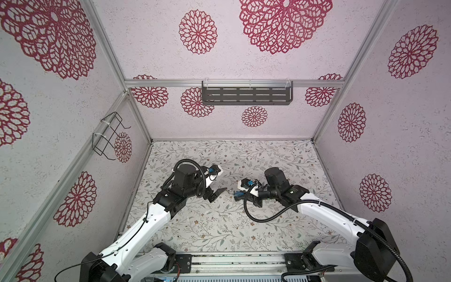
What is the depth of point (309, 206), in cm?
53.9
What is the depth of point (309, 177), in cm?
104.9
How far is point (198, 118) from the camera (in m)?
1.145
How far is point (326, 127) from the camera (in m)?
1.166
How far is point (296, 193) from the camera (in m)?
0.590
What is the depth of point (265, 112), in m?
1.129
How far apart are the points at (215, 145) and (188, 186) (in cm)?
64.5
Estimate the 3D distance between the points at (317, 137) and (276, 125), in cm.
31.9
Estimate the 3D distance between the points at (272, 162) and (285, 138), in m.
0.274
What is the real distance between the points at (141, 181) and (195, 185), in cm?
54.0
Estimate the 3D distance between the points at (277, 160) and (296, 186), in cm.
51.7
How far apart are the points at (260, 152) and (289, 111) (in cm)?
32.2
